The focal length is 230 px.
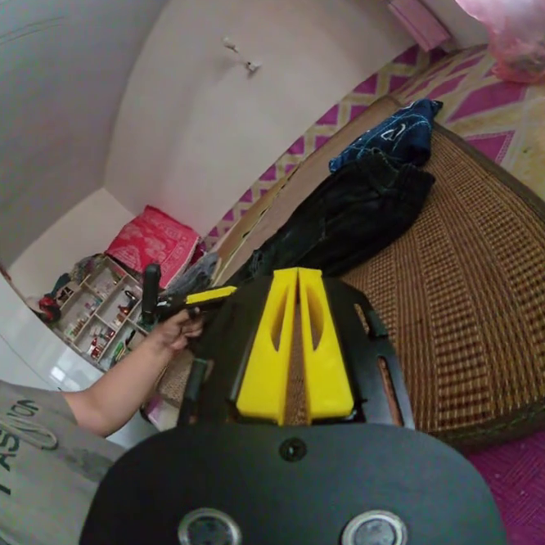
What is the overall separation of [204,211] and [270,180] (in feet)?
4.106

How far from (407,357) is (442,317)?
0.049 meters

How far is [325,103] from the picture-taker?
1726 mm

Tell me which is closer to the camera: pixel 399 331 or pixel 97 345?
pixel 399 331

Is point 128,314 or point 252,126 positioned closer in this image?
point 252,126

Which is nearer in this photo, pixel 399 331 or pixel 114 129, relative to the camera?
pixel 399 331

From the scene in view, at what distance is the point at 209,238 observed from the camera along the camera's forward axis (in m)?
3.612

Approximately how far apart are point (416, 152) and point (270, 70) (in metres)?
2.124

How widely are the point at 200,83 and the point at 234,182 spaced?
1226mm

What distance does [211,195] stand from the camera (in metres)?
3.015

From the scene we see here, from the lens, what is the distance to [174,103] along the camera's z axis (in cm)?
218.6

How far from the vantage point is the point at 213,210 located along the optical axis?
317.7 centimetres

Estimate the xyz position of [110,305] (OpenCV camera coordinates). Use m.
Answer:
(-2.485, 0.493, 3.086)

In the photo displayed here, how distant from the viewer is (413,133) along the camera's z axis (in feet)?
1.156

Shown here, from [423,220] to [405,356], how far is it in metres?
0.194

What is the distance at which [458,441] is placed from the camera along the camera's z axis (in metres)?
0.101

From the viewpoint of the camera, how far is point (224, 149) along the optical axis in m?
2.443

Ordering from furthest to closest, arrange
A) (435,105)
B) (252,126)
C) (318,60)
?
(252,126) > (318,60) > (435,105)

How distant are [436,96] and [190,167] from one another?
2.878 metres

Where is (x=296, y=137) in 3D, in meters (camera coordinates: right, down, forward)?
(0.208, -1.330, 2.060)

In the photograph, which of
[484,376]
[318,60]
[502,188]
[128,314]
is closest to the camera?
[484,376]

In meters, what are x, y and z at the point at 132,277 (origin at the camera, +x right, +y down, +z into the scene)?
(-2.151, 0.069, 3.267)

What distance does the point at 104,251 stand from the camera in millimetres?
3377
